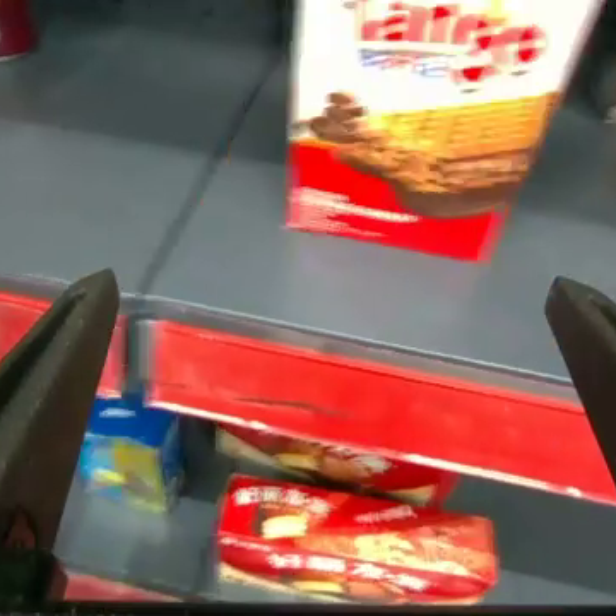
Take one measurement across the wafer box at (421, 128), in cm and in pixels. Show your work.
Physical size ≈ 11.0 cm
Opposite edges: (289, 126), (546, 131)
Size in pixels = √((546 - 289)² + (131 - 126)²) = 257 px
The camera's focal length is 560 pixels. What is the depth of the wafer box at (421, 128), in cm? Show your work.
Distance from the camera = focal length × physical size / size in pixels = 560 × 11.0 / 257 = 24.0 cm
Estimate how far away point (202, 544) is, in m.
0.586
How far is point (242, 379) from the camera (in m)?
0.244
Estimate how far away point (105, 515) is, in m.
0.600
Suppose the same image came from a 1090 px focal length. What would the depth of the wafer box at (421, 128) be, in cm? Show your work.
Distance from the camera = focal length × physical size / size in pixels = 1090 × 11.0 / 257 = 46.7 cm
